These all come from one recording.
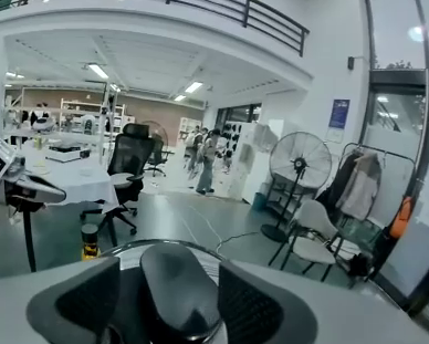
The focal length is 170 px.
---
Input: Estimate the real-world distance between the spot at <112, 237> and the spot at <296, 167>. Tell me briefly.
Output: Close to 7.4 ft.
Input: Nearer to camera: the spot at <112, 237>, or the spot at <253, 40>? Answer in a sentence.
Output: The spot at <112, 237> is in front.
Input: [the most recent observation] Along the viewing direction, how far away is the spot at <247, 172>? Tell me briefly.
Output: About 12.2 ft from the camera.
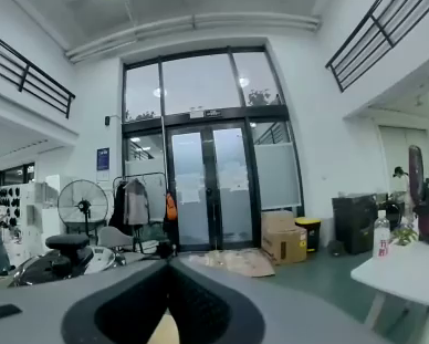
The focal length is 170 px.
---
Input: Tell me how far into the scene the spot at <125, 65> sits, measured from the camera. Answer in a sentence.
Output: I'd say 11.3 ft.
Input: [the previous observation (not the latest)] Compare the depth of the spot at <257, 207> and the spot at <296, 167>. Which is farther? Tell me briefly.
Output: The spot at <257, 207>, by depth.
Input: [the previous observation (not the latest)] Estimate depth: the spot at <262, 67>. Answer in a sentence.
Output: That's 8.3 ft.
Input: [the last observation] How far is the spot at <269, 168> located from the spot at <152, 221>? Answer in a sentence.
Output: My estimate is 8.2 ft.
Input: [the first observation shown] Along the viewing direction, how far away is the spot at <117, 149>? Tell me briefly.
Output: About 5.6 ft from the camera.
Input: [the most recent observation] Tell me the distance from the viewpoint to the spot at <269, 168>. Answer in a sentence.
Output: The depth is 11.1 ft.
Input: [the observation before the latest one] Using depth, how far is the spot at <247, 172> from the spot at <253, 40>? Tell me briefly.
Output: 8.2 ft
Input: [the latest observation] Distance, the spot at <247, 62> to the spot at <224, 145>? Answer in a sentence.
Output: My estimate is 7.4 ft.
